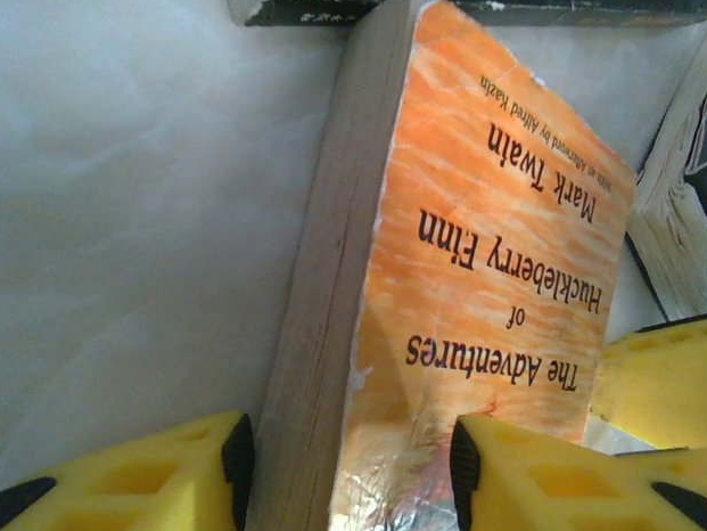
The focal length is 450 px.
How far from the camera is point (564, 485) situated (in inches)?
2.85

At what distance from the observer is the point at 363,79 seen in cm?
9.2

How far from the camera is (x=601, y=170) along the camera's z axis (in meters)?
0.130

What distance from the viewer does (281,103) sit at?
0.316 ft

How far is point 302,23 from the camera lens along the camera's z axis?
0.095 m

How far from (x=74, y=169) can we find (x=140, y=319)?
2.9 centimetres

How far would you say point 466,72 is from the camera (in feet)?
0.299

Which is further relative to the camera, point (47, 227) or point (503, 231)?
point (503, 231)

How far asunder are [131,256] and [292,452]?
0.048 metres

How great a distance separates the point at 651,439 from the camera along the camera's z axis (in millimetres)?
158

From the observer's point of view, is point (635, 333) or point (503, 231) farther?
point (635, 333)

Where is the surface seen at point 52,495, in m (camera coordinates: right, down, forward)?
(-0.041, 0.031, 0.060)

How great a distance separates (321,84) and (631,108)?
5.60 inches

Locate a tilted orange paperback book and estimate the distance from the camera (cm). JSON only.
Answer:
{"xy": [493, 256], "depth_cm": 10.1}

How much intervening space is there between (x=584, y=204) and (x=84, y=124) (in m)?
0.122

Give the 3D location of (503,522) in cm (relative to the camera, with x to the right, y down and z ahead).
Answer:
(2.2, 3.7, 6.4)

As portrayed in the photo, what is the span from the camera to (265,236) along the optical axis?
0.096 m

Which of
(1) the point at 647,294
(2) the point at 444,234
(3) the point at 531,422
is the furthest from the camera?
(1) the point at 647,294
